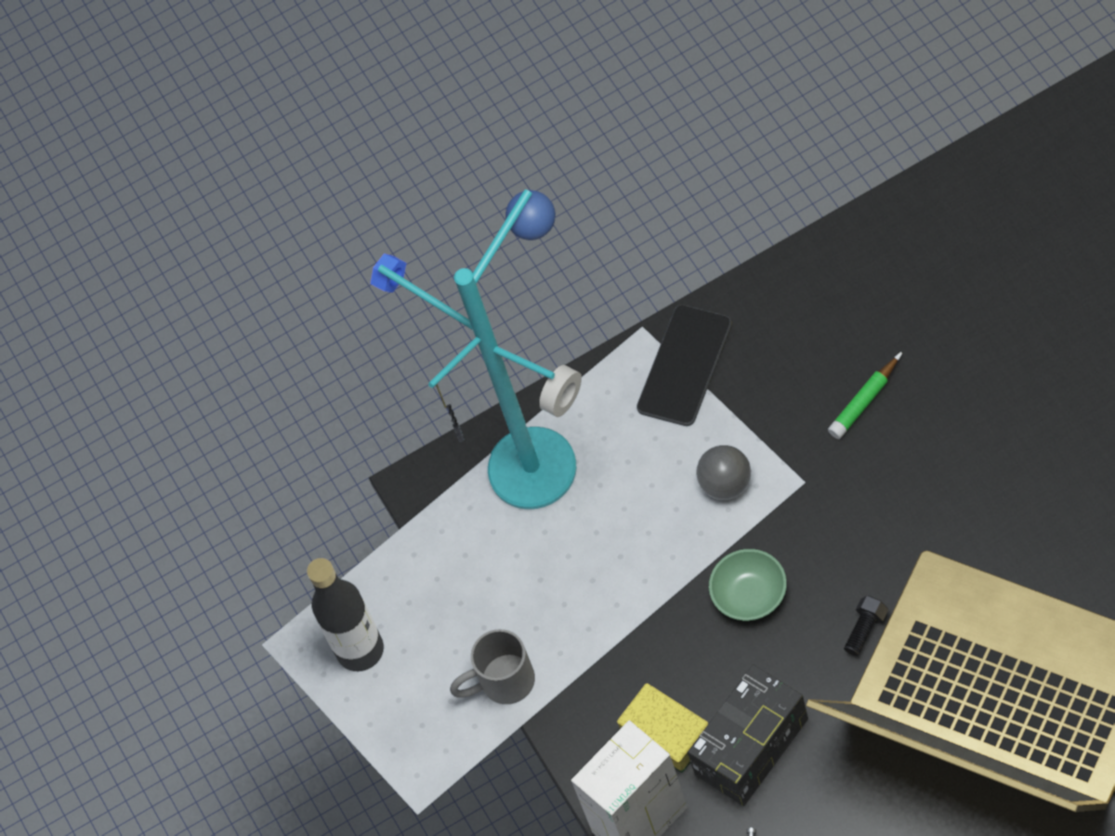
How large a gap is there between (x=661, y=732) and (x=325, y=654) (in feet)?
1.432

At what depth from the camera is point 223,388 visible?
5.310 metres

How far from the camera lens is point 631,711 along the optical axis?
4.245 m

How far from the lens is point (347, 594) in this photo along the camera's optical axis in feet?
13.868

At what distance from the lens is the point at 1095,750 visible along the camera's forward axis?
13.662ft

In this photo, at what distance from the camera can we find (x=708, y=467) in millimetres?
4346

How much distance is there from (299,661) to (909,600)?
737 mm

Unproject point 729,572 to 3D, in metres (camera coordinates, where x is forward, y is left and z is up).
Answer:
(4.337, -0.206, -0.185)

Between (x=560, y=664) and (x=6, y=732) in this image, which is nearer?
(x=560, y=664)

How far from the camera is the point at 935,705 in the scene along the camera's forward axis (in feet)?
13.840

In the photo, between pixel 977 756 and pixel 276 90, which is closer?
pixel 977 756

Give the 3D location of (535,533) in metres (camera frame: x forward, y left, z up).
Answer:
(4.411, 0.027, -0.141)

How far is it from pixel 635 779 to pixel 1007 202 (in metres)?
0.940

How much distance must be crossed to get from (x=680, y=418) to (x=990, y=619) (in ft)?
1.531

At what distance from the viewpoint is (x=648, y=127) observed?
5.402 metres

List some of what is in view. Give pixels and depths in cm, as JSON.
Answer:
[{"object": "nut", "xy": [383, 279], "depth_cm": 417.3}, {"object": "ball", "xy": [532, 216], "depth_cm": 406.5}]

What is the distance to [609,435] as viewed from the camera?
4457 mm

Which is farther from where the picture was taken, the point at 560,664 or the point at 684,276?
the point at 684,276
